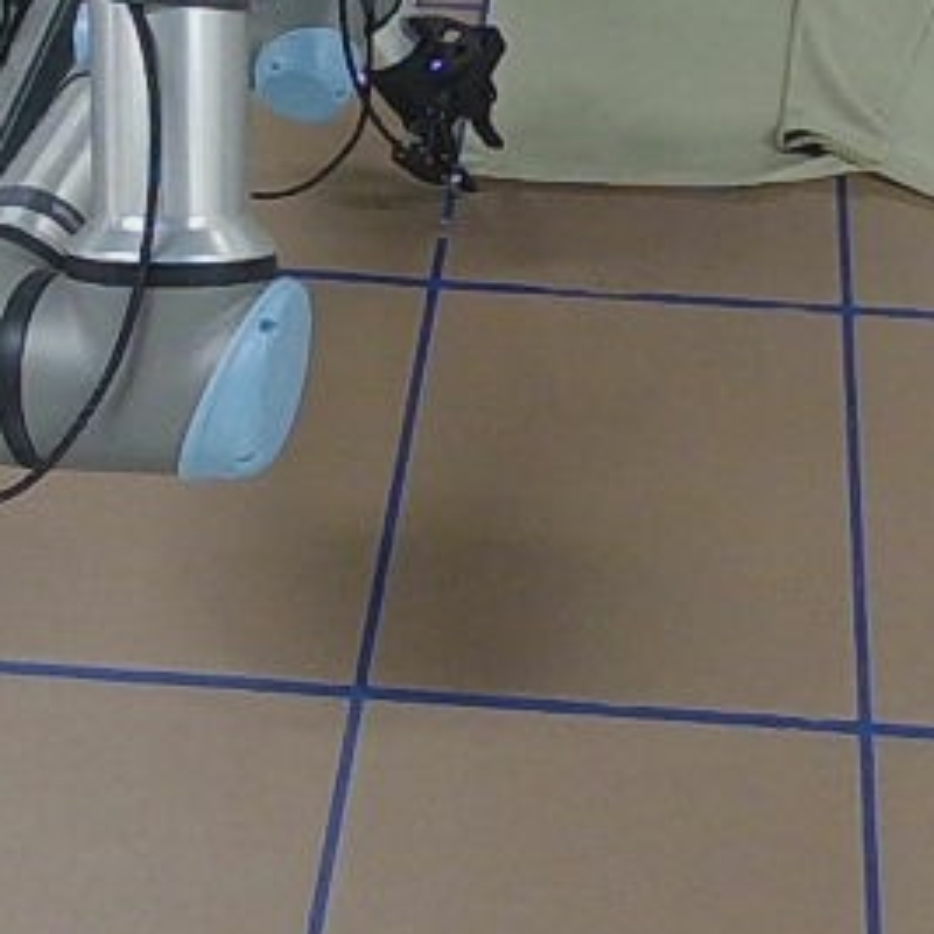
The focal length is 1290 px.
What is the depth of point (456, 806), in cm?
97.1
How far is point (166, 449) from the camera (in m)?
0.712
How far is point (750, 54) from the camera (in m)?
1.437
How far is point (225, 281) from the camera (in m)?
0.703
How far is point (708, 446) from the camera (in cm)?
115.1
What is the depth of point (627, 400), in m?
1.177
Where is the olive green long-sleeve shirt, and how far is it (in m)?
(932, 33), 1.453 m
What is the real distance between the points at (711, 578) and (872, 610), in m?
0.134
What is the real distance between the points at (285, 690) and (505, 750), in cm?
18.2
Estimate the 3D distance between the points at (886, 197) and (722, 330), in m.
0.241
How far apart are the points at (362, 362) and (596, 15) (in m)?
0.514
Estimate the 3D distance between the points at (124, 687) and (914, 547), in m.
0.653
